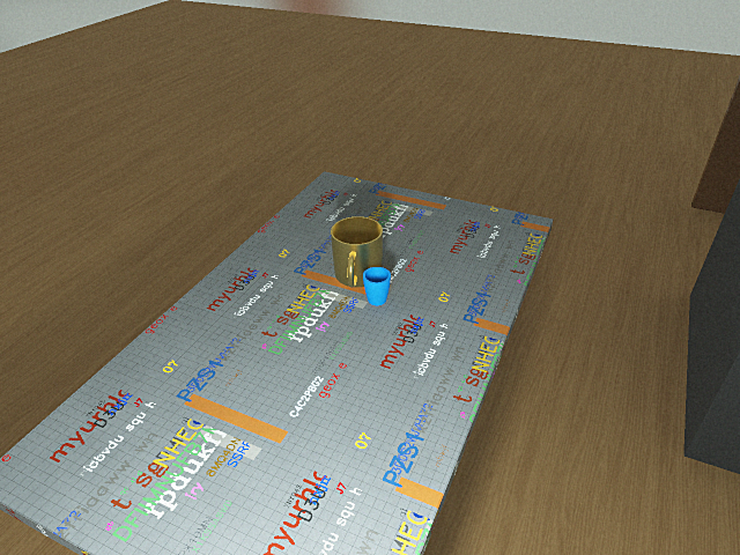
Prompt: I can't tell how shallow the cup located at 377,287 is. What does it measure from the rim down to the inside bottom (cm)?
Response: 4.3cm

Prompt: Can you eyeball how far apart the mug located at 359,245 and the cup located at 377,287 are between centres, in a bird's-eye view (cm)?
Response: 8.2cm

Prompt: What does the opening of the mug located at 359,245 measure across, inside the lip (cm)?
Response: 8.3cm

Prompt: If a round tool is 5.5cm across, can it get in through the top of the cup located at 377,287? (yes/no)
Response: No

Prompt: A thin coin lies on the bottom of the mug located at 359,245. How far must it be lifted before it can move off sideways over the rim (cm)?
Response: 8.8cm

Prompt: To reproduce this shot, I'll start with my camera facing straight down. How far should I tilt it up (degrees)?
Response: 52°

